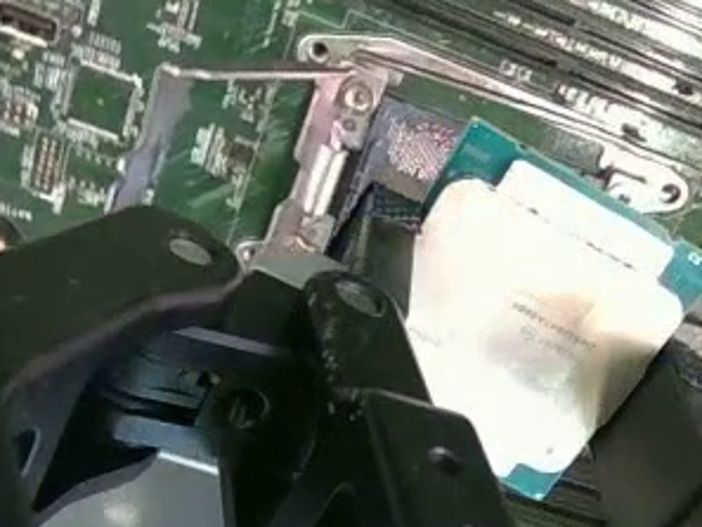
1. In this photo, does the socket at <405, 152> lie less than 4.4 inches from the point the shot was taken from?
No
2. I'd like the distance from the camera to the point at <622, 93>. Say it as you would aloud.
Nine inches
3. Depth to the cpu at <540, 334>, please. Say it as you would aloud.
Six inches
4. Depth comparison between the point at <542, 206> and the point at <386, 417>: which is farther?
The point at <542, 206>
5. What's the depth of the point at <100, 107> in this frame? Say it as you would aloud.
Nine inches
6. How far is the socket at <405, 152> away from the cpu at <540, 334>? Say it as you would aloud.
Four inches
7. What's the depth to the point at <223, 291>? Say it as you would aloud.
Four inches
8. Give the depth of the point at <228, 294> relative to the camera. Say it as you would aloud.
Four inches
